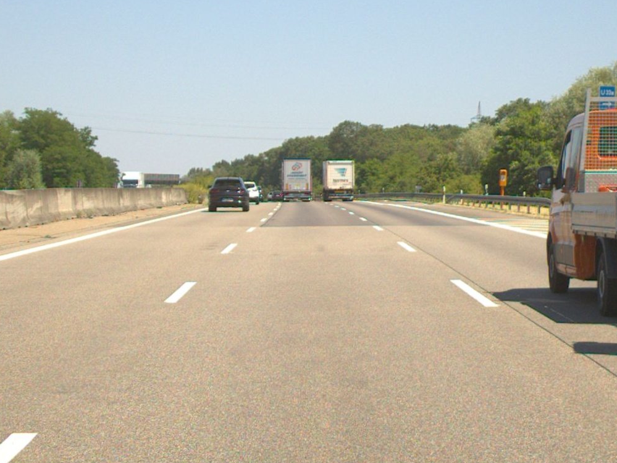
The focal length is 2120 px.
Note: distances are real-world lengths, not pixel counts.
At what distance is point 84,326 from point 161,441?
8.91 m

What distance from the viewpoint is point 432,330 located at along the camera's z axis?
809 inches

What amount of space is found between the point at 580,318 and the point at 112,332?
5.38m

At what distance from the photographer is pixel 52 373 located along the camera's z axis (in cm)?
1611

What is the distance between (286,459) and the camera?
37.2ft

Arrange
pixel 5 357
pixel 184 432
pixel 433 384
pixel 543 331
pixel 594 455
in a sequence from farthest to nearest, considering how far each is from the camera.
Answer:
pixel 543 331
pixel 5 357
pixel 433 384
pixel 184 432
pixel 594 455

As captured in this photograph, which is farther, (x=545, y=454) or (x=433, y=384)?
(x=433, y=384)

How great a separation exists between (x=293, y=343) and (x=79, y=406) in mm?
5484

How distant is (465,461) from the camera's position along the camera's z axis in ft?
37.3

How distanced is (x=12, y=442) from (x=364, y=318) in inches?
413

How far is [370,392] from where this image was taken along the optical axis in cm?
1476

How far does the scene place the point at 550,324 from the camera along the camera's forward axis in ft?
70.1

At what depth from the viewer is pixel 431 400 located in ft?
46.5

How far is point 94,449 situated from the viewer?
38.4 feet

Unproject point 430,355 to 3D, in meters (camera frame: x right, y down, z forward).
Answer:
(1.02, 1.03, 17.71)

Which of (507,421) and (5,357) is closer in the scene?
(507,421)

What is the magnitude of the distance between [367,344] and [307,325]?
2228 mm

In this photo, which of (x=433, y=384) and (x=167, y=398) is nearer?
(x=167, y=398)

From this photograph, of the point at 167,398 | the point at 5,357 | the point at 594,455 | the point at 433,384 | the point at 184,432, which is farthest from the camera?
the point at 5,357

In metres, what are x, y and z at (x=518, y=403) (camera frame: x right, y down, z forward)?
(1.39, 1.13, 14.01)

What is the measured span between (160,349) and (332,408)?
182 inches

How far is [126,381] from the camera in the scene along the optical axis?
15.5 metres

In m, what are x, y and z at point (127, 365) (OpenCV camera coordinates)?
(-1.43, 1.04, 16.72)
